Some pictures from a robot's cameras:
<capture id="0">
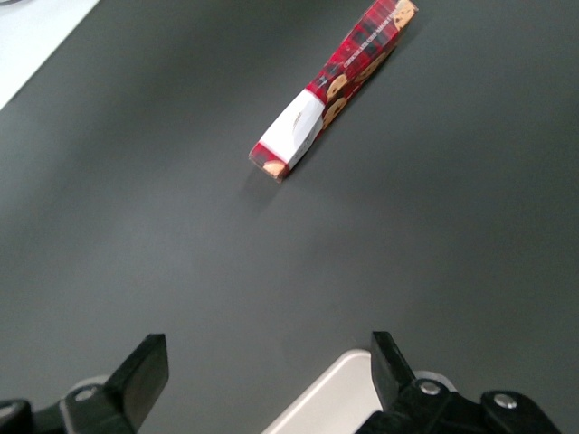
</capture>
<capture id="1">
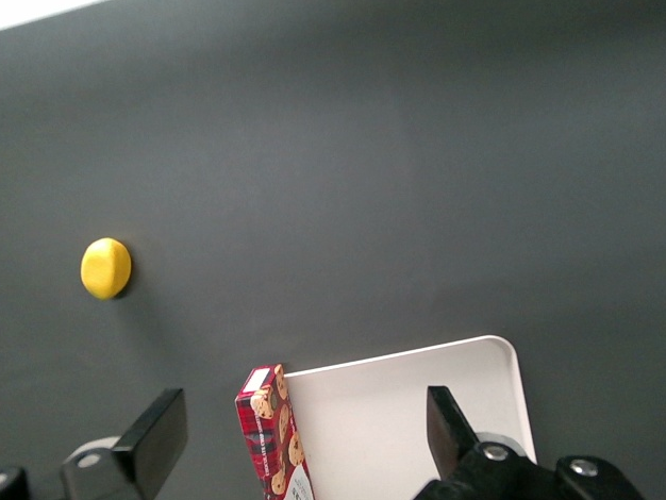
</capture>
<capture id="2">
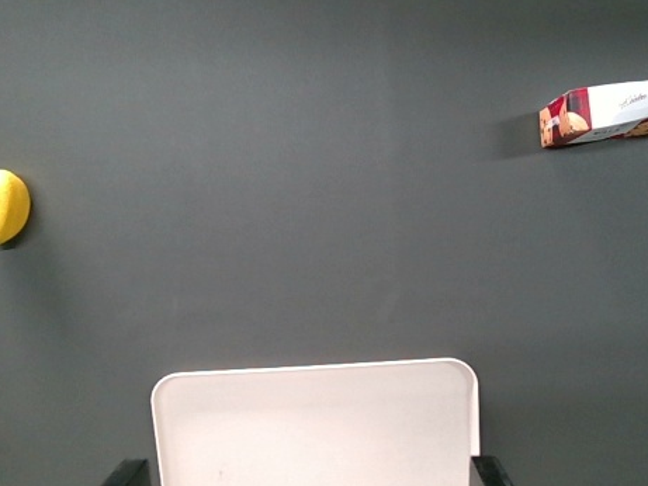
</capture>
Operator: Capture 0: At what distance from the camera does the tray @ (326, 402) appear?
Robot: 20.4 inches
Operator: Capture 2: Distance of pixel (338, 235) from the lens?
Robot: 23.8 inches
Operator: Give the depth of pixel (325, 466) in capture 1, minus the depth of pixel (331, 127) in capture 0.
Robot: 4.8 inches
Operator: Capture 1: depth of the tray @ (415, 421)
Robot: 22.5 inches
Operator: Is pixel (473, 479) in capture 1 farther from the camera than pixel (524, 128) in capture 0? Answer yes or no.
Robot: no
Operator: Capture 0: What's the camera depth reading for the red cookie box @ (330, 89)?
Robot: 15.4 inches
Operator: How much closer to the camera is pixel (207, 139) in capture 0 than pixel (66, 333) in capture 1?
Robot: 5.3 inches
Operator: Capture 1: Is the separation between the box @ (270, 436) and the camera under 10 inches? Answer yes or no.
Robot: no
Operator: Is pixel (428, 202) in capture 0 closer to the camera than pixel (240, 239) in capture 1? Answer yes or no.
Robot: yes
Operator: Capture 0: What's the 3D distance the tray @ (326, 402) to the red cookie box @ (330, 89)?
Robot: 17.1 inches
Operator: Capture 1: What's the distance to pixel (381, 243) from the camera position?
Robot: 21.3 inches
